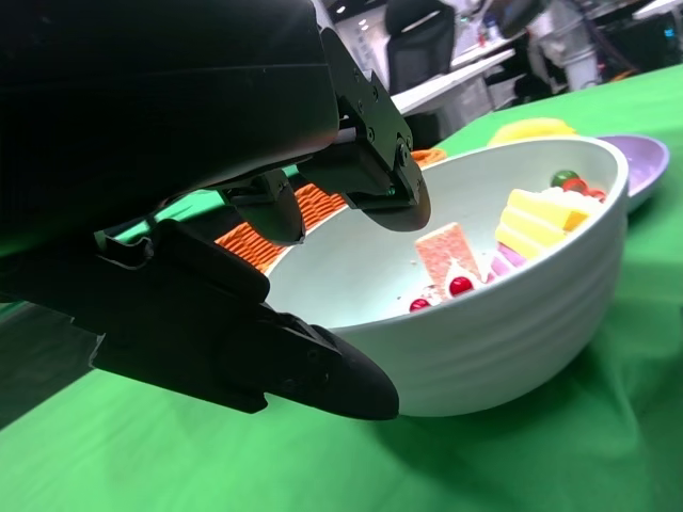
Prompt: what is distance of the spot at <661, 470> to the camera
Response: Approximately 146 millimeters.

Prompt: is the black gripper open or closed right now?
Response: The gripper is open.

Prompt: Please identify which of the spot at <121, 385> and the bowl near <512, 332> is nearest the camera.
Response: The bowl near <512, 332> is in front.

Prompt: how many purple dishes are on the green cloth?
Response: just one

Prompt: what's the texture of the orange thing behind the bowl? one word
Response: woven

